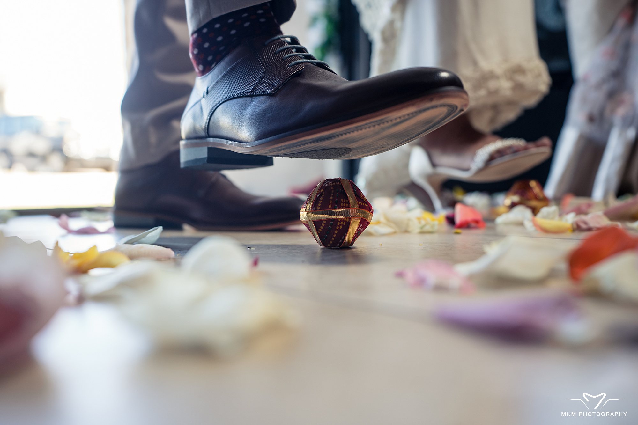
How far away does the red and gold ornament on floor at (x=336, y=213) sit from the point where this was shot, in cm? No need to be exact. Depth: 53 cm.
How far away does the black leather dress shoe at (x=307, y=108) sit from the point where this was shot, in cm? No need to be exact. Depth: 51 cm.
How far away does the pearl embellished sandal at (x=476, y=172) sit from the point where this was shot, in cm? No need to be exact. Depth: 98 cm.
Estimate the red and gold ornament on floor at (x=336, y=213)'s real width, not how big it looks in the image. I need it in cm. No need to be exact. I'd say 6 cm.
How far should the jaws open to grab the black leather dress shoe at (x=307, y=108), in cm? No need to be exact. I'd say 10 cm.
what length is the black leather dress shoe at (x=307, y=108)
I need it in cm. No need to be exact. 25 cm end to end.
